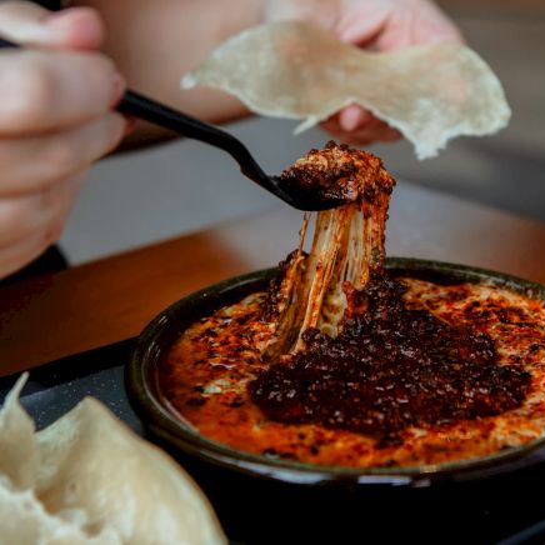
The cracker held in hand at pixel column 358, row 79 has a depth from the camera of 0.626 meters.
The actual distance between pixel column 80, row 279 and the cracker held in hand at pixel column 358, row 79 is close to 0.151 meters.
Along the camera's viewing axis, pixel column 420, row 211 is 0.637 meters out.
Relative to the camera, pixel column 80, row 279 sits at a depth of 0.583 meters.
The camera depth at pixel column 403, row 223 is 0.626 meters.
